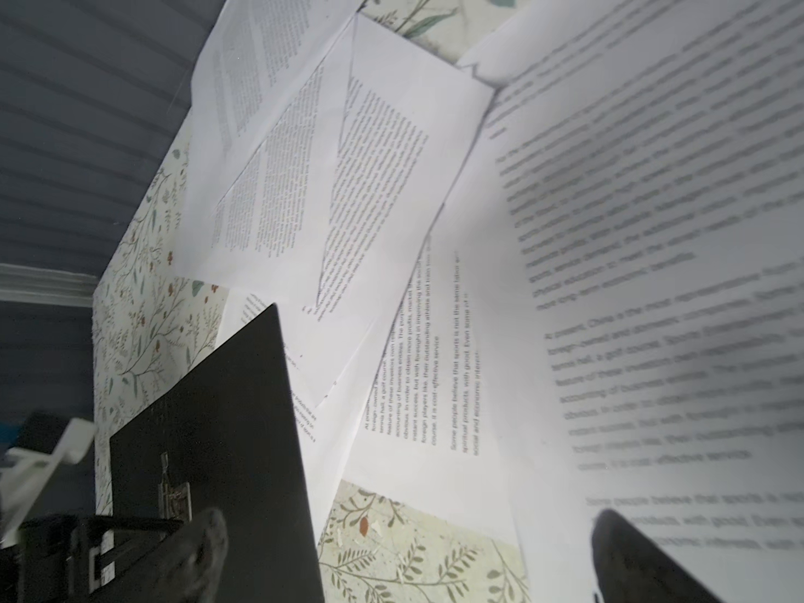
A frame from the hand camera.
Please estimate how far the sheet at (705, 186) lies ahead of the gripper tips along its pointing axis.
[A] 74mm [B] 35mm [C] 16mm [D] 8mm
A
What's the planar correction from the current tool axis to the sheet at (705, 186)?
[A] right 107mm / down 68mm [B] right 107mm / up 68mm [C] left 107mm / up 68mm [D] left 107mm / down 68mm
B
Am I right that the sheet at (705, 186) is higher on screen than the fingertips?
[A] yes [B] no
A
